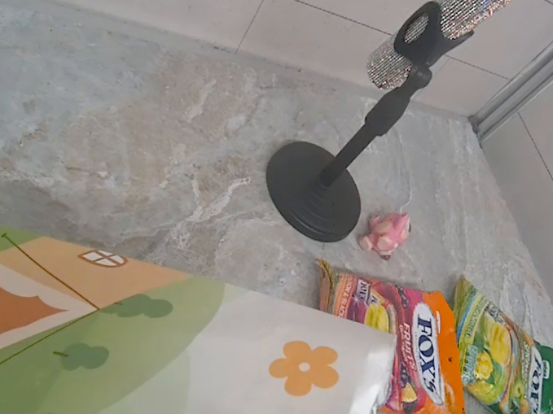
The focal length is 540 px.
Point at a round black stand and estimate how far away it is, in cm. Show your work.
Position in the image: (320, 210)
Opposite edges: (278, 150), (349, 234)
Size in pixels = √((349 − 278)² + (234 − 150)²) = 110 px
Physical size ≈ 11.3 cm
Distance from the camera = focal length × physical size ÷ size in pixels = 540 × 11.3 ÷ 110 = 55.5 cm
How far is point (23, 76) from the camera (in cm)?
47.4
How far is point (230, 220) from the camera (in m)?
0.519
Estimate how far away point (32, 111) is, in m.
0.462
